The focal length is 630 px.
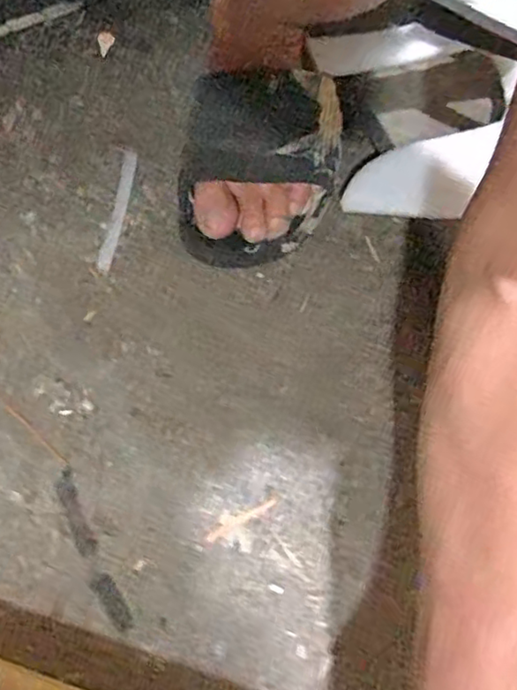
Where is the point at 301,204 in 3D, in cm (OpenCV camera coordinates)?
(3.1, -10.5, 46.8)

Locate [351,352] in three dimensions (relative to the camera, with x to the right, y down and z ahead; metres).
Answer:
(0.064, 0.005, 0.451)

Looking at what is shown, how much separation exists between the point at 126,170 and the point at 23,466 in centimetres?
23.7

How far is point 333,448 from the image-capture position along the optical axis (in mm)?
427

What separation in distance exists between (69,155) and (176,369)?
20.2 centimetres

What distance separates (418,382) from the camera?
43.3cm

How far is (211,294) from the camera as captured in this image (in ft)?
1.49

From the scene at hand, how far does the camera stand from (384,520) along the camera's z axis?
1.368ft

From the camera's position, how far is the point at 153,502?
0.41m

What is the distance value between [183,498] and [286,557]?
0.07 metres

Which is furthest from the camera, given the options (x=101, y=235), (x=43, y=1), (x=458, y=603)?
(x=43, y=1)

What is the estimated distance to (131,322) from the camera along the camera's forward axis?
17.53 inches

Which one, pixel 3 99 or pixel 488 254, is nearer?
pixel 488 254

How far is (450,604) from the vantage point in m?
0.26

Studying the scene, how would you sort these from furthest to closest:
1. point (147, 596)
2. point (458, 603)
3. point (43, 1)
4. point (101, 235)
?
point (43, 1) > point (101, 235) > point (147, 596) > point (458, 603)

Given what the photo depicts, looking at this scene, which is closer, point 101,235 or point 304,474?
point 304,474

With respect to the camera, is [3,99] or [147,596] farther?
[3,99]

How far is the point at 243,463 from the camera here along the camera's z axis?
0.42m

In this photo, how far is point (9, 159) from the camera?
0.48 metres

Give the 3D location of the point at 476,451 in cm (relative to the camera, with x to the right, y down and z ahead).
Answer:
(8.6, 4.1, 26.4)

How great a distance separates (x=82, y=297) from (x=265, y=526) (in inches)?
7.95

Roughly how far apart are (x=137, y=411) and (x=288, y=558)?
0.439ft

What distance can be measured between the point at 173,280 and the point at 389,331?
0.521 ft
